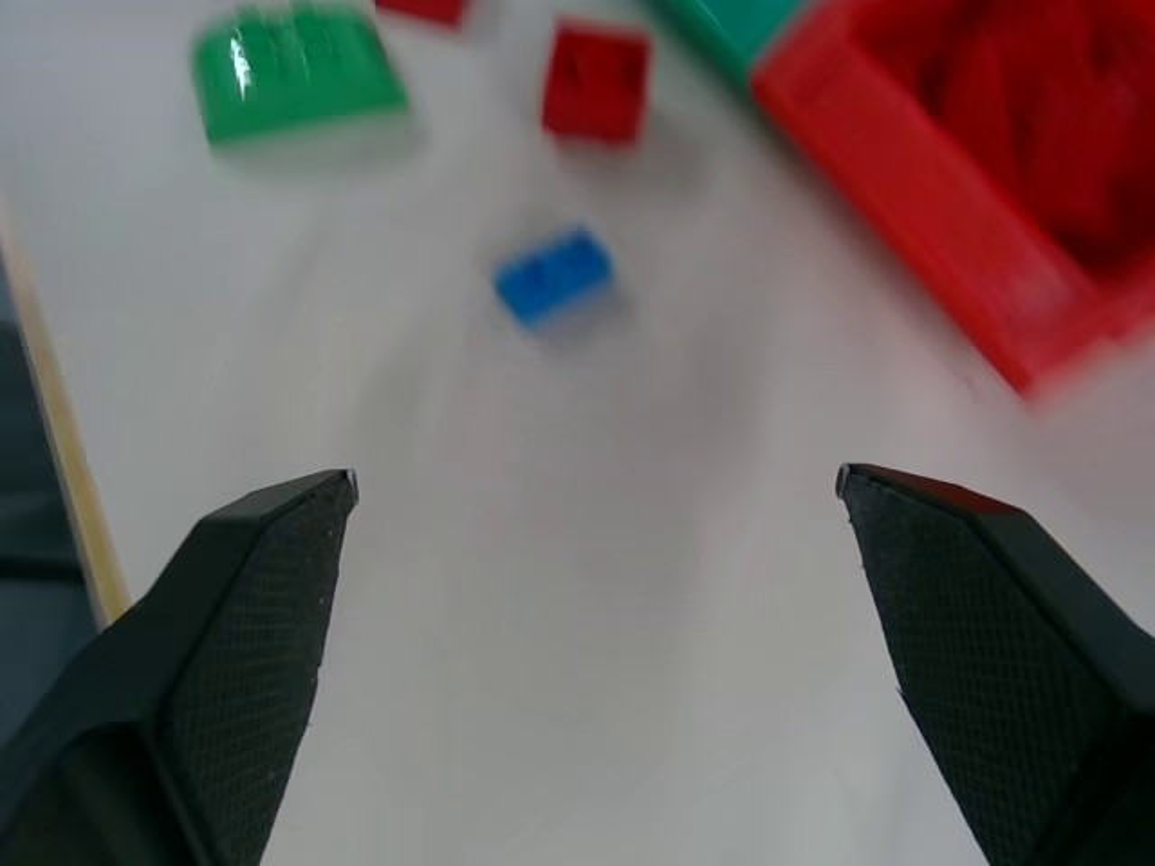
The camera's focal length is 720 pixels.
What's the grasp width for the blue block?
Roughly 2.0 cm.
What's the span of the blue block along its longest direction?
Maybe 3.3 cm.
